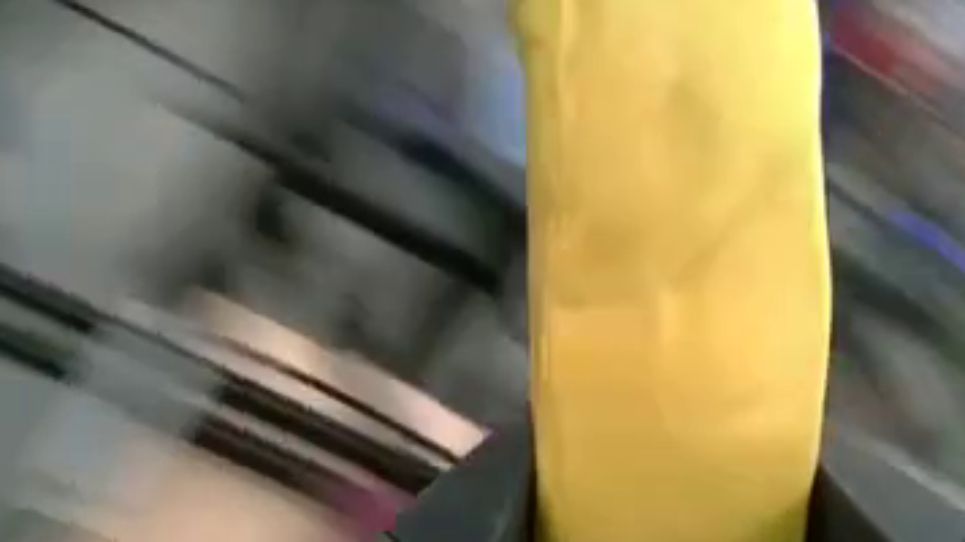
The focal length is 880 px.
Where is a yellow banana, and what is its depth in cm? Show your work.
Location: (670, 280)
Edge pixels: (529, 303), (830, 303)
Apparent span = 830 - 529 = 301 px
Physical span: about 2.9 cm
Depth = focal length * physical span / apparent span = 880 * 2.9 / 301 = 8.5 cm
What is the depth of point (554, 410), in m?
0.086
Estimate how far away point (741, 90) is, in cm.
8.0
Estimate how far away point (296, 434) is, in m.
0.767
